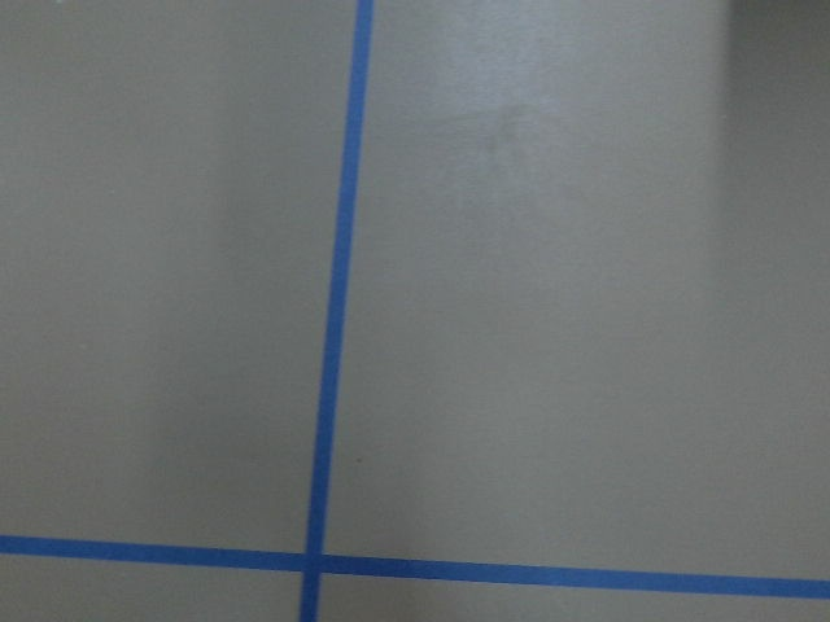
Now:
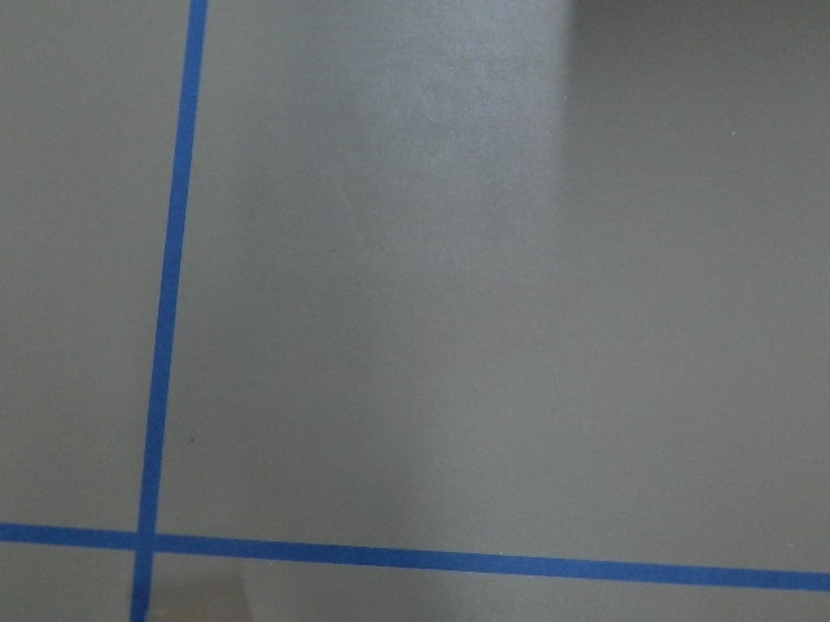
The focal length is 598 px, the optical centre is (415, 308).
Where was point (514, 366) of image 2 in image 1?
[674, 389]
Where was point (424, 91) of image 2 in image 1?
[581, 121]
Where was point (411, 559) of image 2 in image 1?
[576, 581]
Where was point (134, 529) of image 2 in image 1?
[302, 550]
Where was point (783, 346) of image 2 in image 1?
out of view
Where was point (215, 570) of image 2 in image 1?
[382, 591]
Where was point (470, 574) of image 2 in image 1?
[634, 597]
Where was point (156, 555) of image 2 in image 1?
[323, 576]
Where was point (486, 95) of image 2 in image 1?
[642, 125]
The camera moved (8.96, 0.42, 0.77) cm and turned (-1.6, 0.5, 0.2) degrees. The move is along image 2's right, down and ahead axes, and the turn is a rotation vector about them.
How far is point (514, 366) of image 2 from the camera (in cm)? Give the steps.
In image 1: (674, 389)
Lens distortion: small
With the camera's turn undone = (674, 389) rotated by (1.6, -0.5, -0.2) degrees = (667, 371)
Shift in x = 667 − 514 = 153 px
Pixels from centre = 667 − 415 = 252 px
Depth = (focal length × move right − pixels from centre × move ahead) ÷ shift = (598 × 8.96 − 252 × 0.77) ÷ 153 = (5358.08 − 194.04) ÷ 153 = 5164.04 ÷ 153 = 33.8 cm
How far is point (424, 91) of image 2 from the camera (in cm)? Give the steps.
In image 1: (581, 121)
Lens distortion: small
With the camera's turn undone = (581, 121) rotated by (1.6, -0.5, -0.2) degrees = (576, 102)
Shift in x = 576 − 424 = 152 px
Pixels from centre = 576 − 415 = 161 px
Depth = (focal length × move right − pixels from centre × move ahead) ÷ shift = (598 × 8.96 − 161 × 0.77) ÷ 152 = (5358.08 − 123.97) ÷ 152 = 5234.11 ÷ 152 = 34.4 cm
